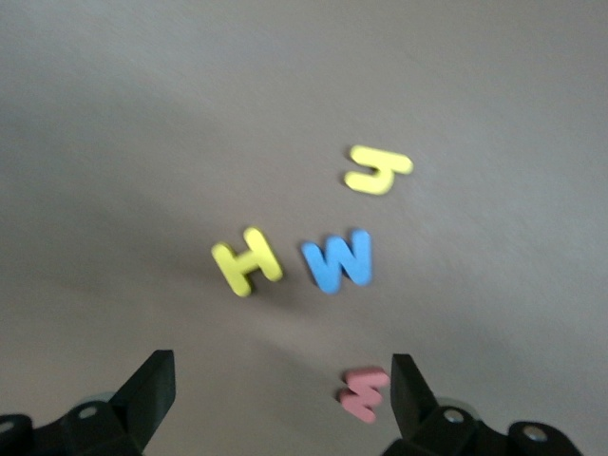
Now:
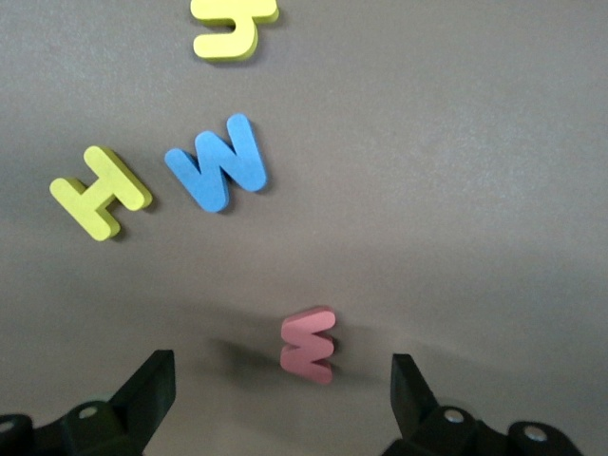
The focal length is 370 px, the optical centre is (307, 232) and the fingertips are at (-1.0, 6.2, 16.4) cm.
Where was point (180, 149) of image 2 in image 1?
[315, 245]
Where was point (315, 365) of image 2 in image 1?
[366, 409]
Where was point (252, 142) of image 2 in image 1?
[367, 252]
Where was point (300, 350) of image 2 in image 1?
[358, 397]
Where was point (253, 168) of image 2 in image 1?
[363, 269]
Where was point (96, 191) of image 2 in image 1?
[246, 260]
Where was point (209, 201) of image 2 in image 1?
[326, 284]
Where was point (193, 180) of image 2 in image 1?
[319, 267]
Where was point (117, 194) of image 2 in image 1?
[260, 265]
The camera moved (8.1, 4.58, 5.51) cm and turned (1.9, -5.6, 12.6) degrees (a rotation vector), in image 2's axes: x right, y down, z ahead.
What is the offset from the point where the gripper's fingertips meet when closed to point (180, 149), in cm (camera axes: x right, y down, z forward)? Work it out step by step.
Same point in image 1: (315, 245)
Lens distortion: small
With the camera's turn undone = (315, 245) rotated by (-1.9, 5.6, -12.6) degrees = (355, 251)
Disparity in x = 355 - 180 = 175 px
Pixels from centre = 355 - 307 = 48 px
Depth = (focal length * move right - pixels from centre * move ahead) / disparity = (370 * 8.1 - 48 * 5.51) / 175 = (2997 - 264.48) / 175 = 2732.52 / 175 = 15.6 cm
Right of the camera = (x - centre x) * depth / focal length = (180 - 307) * 15.6 / 370 = -5.4 cm
Down from the camera = (y - centre y) * depth / focal length = (149 - 232) * 15.6 / 370 = -3.5 cm
From the fingertips = (right, down, depth) - fingertips = (-5.4, -3.5, 15.6) - (-1.0, 6.2, 16.4) = (-4.4, -9.7, -0.8) cm
Between the fingers? no
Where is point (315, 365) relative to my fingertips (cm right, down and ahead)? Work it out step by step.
Same point in image 1: (366, 409)
Lens distortion: small
With the camera's turn undone = (366, 409) rotated by (-1.9, 5.6, -12.6) degrees = (445, 407)
Disparity in x = 445 - 315 = 130 px
Pixels from centre = 445 - 307 = 138 px
Depth = (focal length * move right - pixels from centre * move ahead) / disparity = (370 * 8.1 - 138 * 5.51) / 130 = (2997 - 760.38) / 130 = 2236.62 / 130 = 17.2 cm
Right of the camera = (x - centre x) * depth / focal length = (315 - 307) * 17.2 / 370 = 0.4 cm
Down from the camera = (y - centre y) * depth / focal length = (365 - 232) * 17.2 / 370 = 6.2 cm
From the fingertips = (right, down, depth) - fingertips = (0.4, 6.2, 17.2) - (-1.0, 6.2, 16.4) = (1.4, 0.0, 0.8) cm
Between the fingers? maybe
